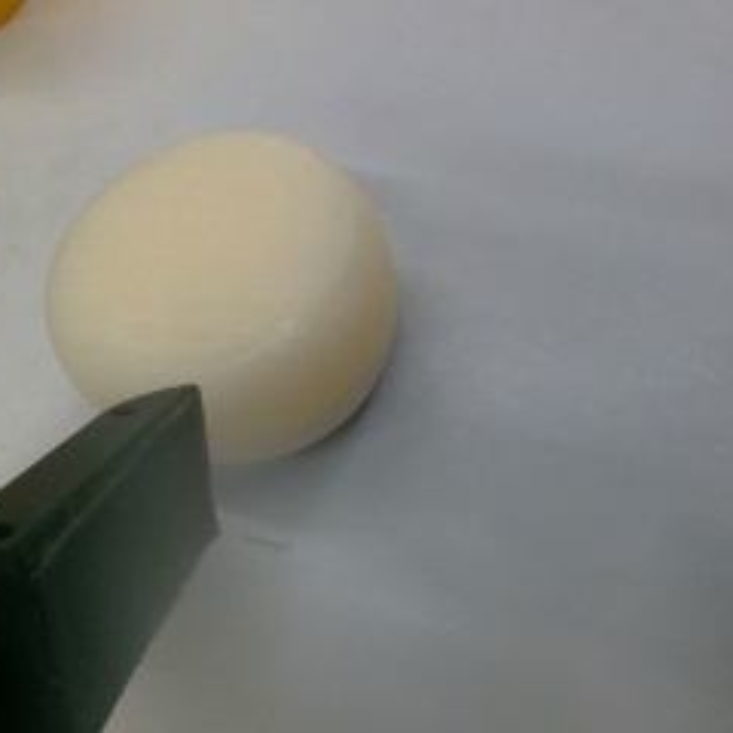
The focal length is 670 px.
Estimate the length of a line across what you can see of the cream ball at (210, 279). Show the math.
Real size ≈ 6.8 cm
Edges: (73, 217), (385, 358)
Apparent size = √((385 - 73)² + (358 - 217)²) = 342 px
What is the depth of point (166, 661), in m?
0.130
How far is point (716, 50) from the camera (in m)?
0.181
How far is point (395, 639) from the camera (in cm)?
12.7
